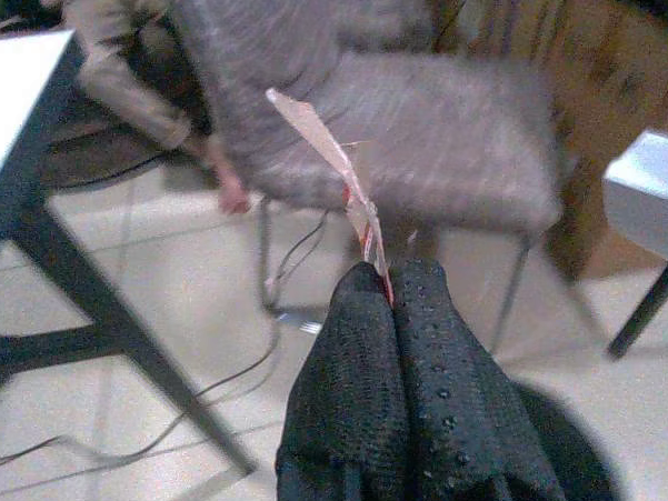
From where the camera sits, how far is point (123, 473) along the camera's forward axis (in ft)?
2.556

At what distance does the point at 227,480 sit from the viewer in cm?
75.9

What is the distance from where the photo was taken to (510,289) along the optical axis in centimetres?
67.6

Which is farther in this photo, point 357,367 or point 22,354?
point 22,354

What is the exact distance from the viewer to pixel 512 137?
62.8cm

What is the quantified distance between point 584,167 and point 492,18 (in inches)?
18.06

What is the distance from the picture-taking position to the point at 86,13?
0.977 meters

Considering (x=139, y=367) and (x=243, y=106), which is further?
(x=243, y=106)

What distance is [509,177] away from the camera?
0.575 meters

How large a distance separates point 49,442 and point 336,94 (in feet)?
2.592

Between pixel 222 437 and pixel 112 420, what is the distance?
0.329 meters

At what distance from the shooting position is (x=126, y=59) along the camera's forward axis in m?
0.975

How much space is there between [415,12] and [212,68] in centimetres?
55.1

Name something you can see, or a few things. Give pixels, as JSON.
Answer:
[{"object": "cable", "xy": [210, 388]}]

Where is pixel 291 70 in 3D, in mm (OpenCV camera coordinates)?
(-64, -272, 686)

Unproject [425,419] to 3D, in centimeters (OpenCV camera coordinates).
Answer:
(1.1, 2.1, 5.7)

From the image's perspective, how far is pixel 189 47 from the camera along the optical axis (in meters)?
0.535

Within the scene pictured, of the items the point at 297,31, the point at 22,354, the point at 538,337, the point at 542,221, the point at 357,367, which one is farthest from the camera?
the point at 538,337
